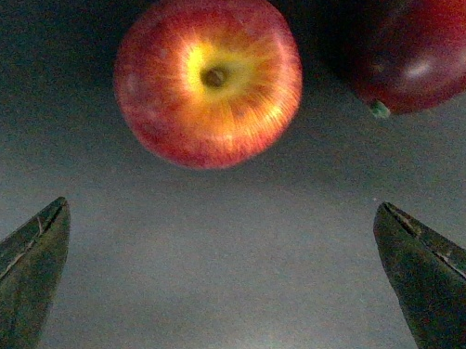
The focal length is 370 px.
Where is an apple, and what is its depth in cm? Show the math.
Position in the image: (208, 70)
Endpoints: (114, 77), (302, 77)
Size in the image = 302 − 114 = 188 px
Physical size ≈ 7.2 cm
Depth = focal length × physical size / size in the image = 370 × 7.2 / 188 = 14.2 cm
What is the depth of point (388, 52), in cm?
15.4
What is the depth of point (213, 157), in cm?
13.8
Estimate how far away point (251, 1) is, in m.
0.138
